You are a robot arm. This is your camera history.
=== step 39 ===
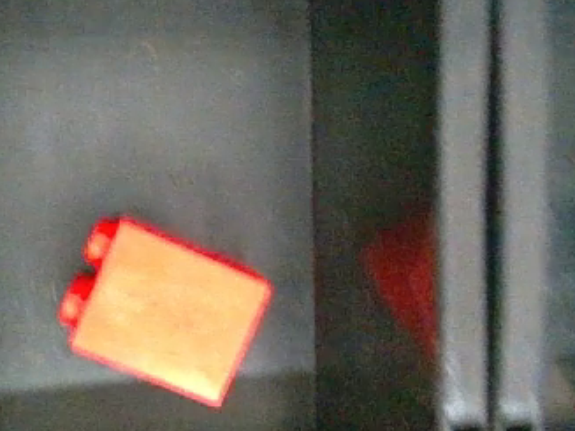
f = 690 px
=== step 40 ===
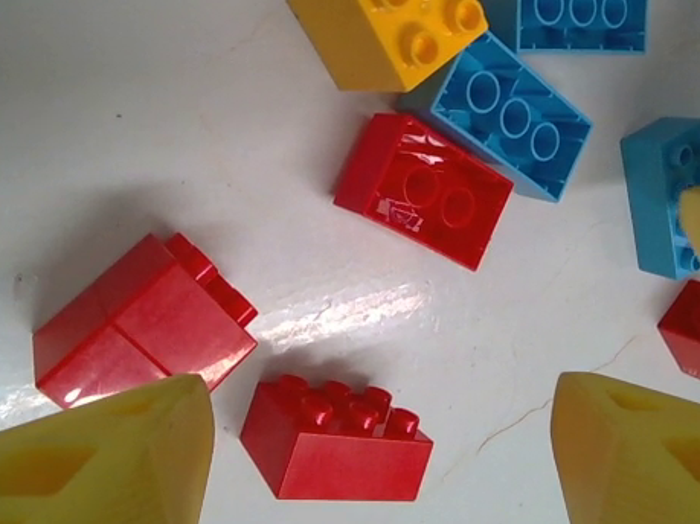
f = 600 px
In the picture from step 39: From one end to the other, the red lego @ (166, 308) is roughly 48 millimeters.
